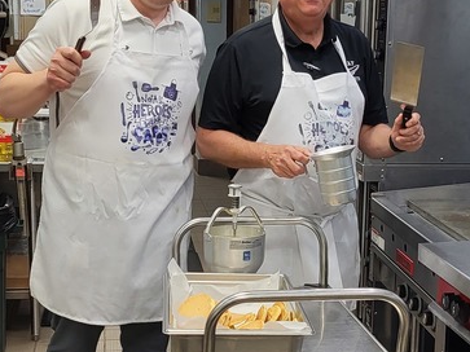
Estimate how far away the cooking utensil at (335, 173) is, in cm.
292.9
